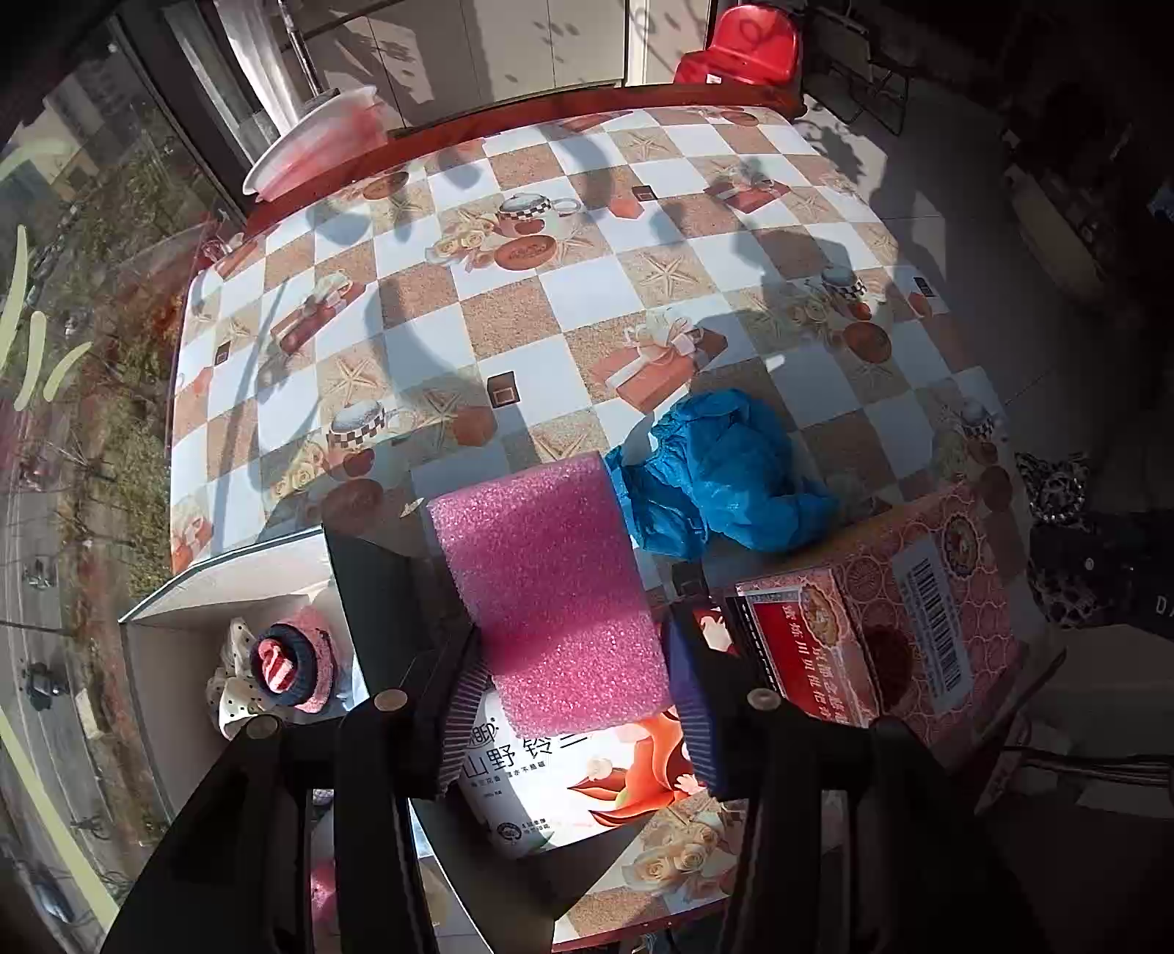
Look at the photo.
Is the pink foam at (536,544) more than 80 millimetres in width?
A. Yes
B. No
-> B.
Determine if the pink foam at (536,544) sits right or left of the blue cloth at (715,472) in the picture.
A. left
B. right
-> A.
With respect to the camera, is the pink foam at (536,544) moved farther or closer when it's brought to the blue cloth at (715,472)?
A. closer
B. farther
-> B.
